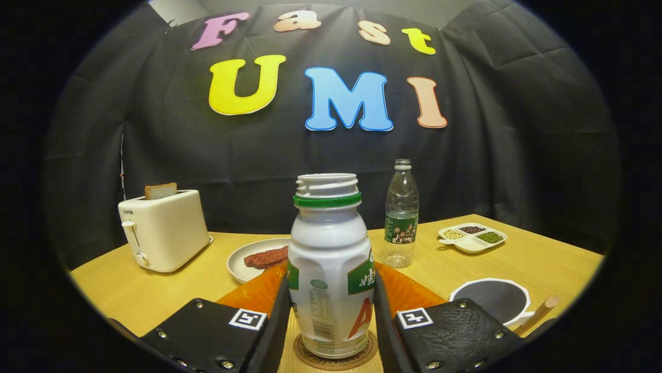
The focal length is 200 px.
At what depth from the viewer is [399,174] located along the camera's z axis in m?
0.303

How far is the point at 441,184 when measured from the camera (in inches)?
29.03

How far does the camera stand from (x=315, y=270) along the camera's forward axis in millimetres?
95

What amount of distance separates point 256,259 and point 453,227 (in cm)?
46.0

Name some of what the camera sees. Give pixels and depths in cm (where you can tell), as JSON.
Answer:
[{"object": "clear water bottle", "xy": [401, 214]}, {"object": "divided snack dish", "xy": [472, 237], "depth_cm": 34.9}, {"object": "white juice bottle", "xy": [329, 263], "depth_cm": 9.4}, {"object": "white plate", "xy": [241, 269], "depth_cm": 27.2}, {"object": "yellow table", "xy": [548, 260]}, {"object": "white toaster", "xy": [162, 229]}]

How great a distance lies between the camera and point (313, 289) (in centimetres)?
9.6

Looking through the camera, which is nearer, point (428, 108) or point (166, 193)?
point (166, 193)

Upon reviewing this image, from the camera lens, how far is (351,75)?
2.120 feet

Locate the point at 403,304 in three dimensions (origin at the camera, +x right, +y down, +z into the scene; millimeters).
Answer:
(36, 68, 79)

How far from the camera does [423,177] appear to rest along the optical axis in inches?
28.37

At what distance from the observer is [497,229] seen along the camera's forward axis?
15.37 inches

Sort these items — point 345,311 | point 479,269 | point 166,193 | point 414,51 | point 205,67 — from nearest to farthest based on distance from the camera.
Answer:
point 345,311 → point 479,269 → point 166,193 → point 205,67 → point 414,51

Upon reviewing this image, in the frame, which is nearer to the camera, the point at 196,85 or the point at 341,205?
the point at 341,205

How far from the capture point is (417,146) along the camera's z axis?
2.324ft

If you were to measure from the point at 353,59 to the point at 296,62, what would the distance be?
0.751 feet

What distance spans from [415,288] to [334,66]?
801 millimetres

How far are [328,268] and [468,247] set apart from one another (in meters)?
0.365

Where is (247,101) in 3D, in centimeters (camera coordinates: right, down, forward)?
(-28.8, -33.5, 58.8)
